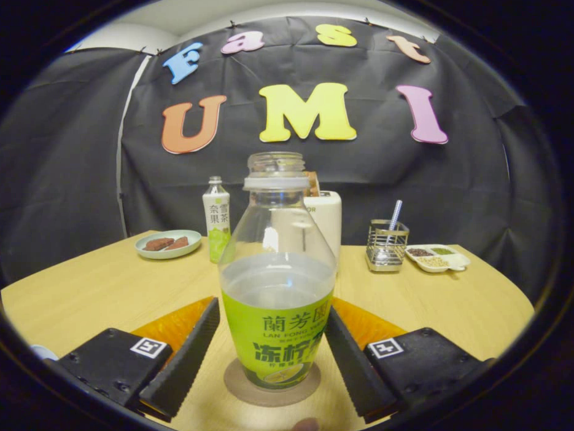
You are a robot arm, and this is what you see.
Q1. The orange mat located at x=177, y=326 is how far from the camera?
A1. about 9 cm

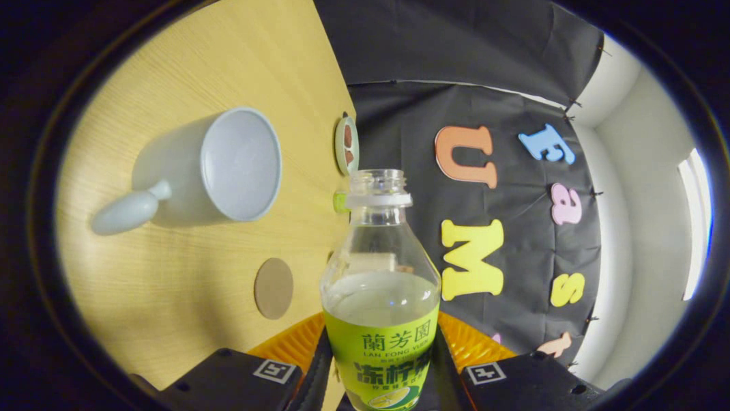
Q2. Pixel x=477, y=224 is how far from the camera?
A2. about 81 cm

